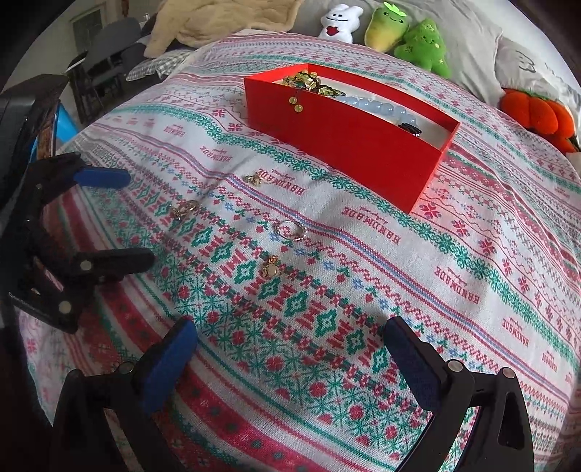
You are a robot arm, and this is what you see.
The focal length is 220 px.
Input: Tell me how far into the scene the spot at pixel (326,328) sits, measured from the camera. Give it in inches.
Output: about 4.0 in
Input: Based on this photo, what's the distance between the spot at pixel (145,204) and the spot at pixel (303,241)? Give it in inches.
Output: about 4.9 in
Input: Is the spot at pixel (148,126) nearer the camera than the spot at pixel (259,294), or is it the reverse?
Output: the spot at pixel (259,294)
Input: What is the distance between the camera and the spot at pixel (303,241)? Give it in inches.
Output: about 5.1 in
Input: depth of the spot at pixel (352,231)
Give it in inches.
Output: about 5.1 in
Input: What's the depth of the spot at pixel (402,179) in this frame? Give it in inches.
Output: about 5.0 in
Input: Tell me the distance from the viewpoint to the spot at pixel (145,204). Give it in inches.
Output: about 5.7 in
